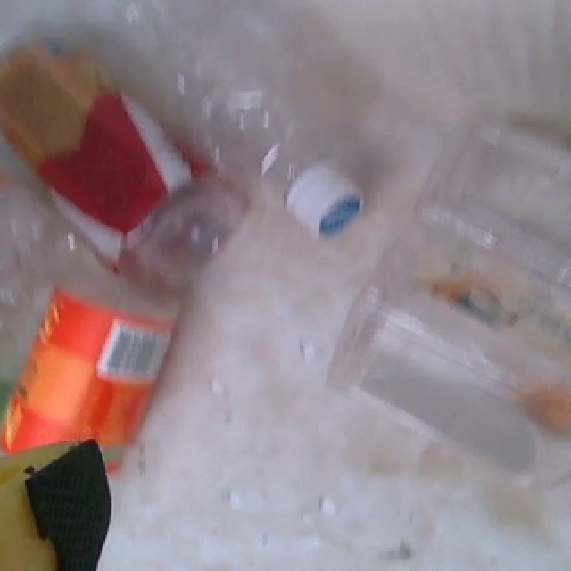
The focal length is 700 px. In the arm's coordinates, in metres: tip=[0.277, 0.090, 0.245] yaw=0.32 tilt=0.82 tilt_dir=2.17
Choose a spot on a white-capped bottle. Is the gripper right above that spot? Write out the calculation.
White-capped bottle: at (325, 200)
Spot straight below the gripper: (540, 457)
Offset right in the picture ≈ -0.083 m
Offset up in the picture ≈ 0.109 m
Picture right, in the arm's axes = (cos(yaw), sin(yaw)) = (cos(0.32), sin(0.32)) = (0.949, 0.315)
Picture up, in the arm's axes = (-sin(yaw), cos(yaw)) = (-0.315, 0.949)
Move = offset right · picture right + offset up · picture up = -0.083 · (0.949, 0.315) + 0.109 · (-0.315, 0.949) = (-0.113, 0.077) m
New position = tip + move = (0.277, 0.090) + (-0.113, 0.077) = (0.164, 0.167) m
Length of the move = √((-0.113)² + 0.077²) = 0.137 m
Lined up (within 0.02 m)? 0.137 ≥ 0.02, so no
